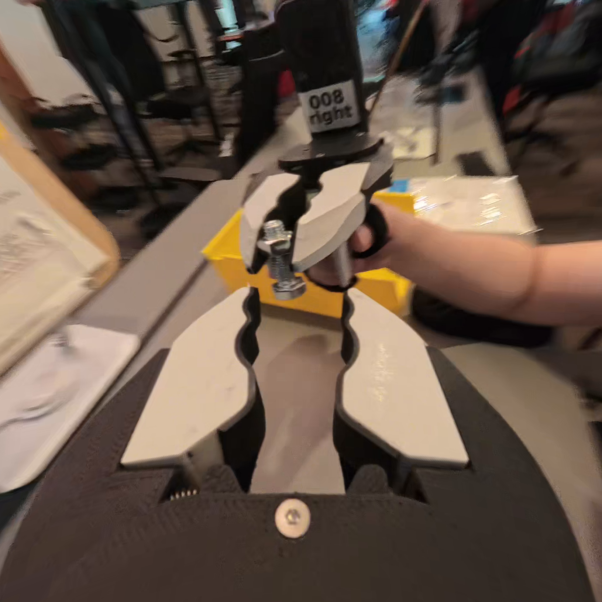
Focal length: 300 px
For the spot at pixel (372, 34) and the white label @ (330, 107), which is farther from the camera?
spot at pixel (372, 34)

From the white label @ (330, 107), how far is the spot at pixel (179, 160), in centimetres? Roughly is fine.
313

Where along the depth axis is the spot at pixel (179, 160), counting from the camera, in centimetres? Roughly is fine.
287

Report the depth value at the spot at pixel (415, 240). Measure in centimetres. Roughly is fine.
30

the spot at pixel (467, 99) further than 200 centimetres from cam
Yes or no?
no

